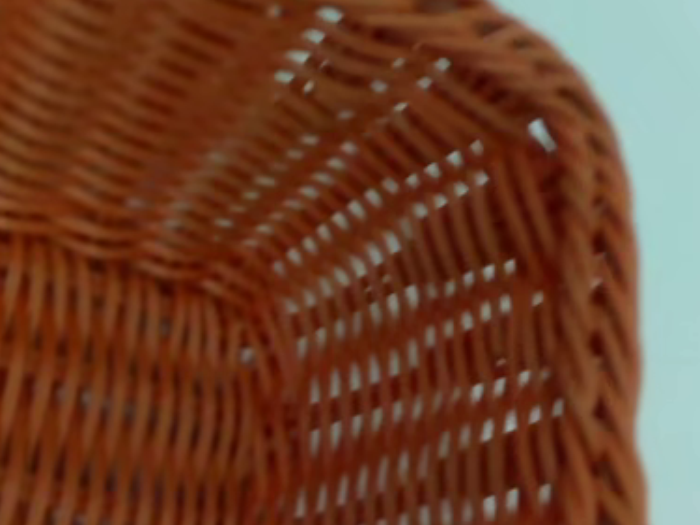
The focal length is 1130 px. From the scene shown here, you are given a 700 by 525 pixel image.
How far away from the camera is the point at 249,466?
25.9 cm

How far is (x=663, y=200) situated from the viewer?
1.244 feet

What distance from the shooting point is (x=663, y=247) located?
369 mm

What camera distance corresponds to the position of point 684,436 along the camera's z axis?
339 millimetres

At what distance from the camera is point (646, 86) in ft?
1.31

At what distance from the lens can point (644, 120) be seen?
39.1 cm

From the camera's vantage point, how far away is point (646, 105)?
15.57 inches

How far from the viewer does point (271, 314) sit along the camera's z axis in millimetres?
267
